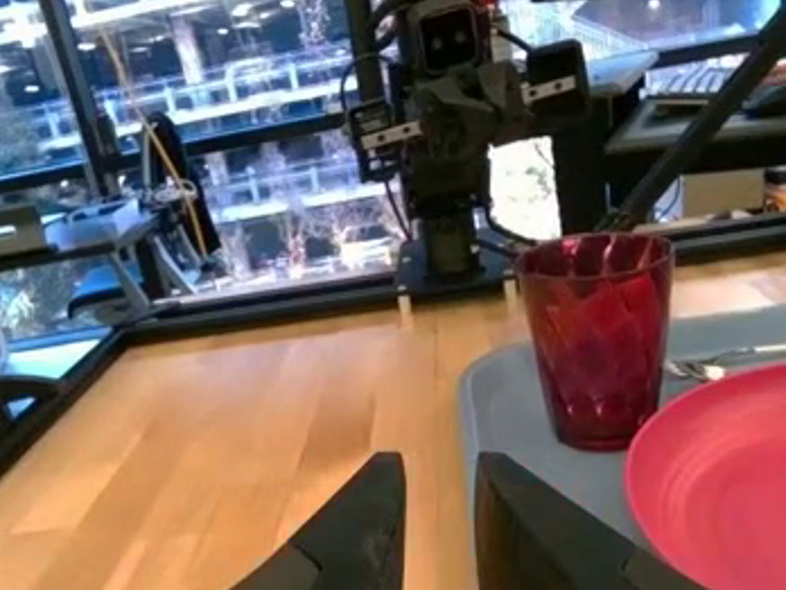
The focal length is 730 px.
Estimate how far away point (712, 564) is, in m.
0.320
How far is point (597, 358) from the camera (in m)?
0.426
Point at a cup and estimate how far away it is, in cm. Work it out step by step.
Position in the image: (599, 351)
Opposite edges: (595, 233), (595, 448)
Span in pixels = 448 - 233 = 215 px
Physical span ≈ 13.2 cm
Distance from the camera = focal length × physical span / span in pixels = 730 × 13.2 / 215 = 44.8 cm
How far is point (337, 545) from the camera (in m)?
0.072
